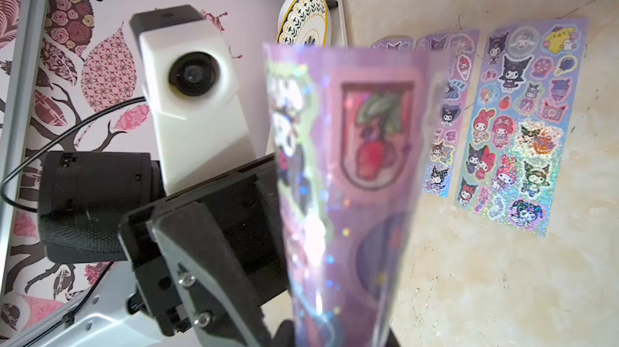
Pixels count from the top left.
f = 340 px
Is the breadth of the thin lilac cartoon sticker sheet seen at (534, 54) smaller than 5 cm? Reply YES or NO.
NO.

